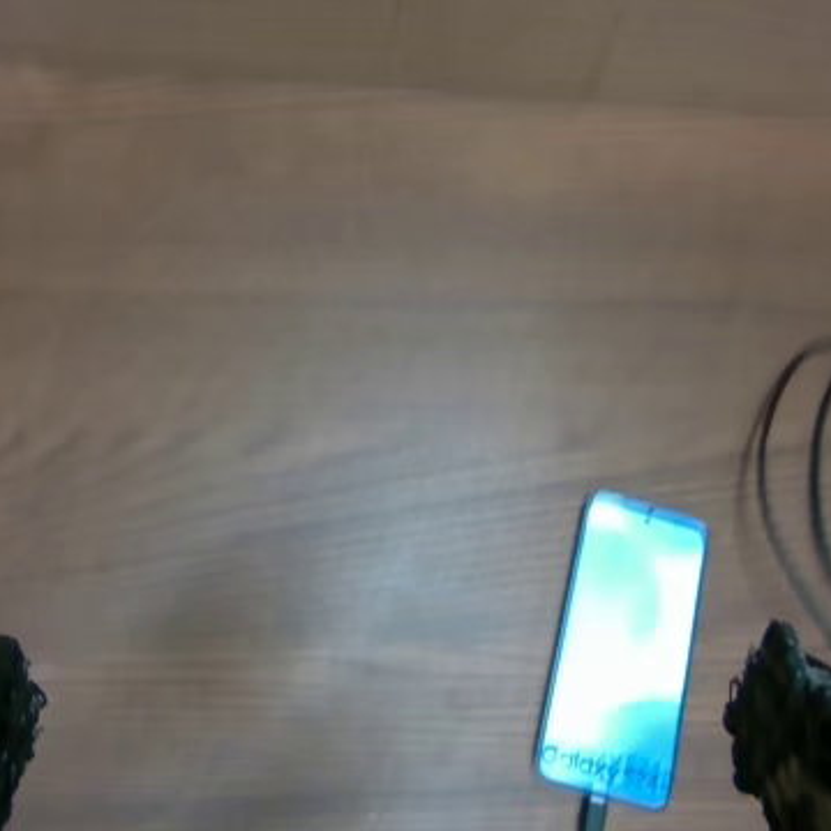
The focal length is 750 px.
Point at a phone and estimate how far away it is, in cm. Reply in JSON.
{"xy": [631, 615], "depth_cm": 42.5}
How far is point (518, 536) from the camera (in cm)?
43.9
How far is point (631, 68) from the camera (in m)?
0.521
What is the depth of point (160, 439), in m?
0.430
